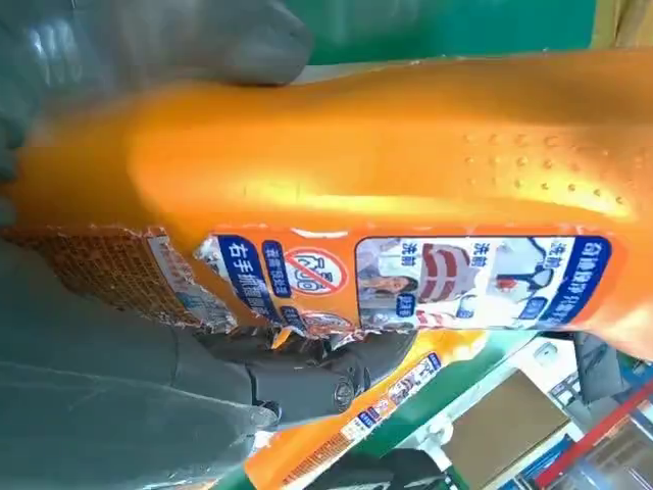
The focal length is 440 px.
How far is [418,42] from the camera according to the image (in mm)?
239

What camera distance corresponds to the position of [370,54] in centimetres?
22.6

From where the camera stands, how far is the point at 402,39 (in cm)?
23.2

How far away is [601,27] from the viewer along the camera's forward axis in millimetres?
312

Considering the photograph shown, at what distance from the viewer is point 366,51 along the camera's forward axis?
0.224m

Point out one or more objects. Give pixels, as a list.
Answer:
- label (411, 277)

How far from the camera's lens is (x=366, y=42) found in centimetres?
22.0
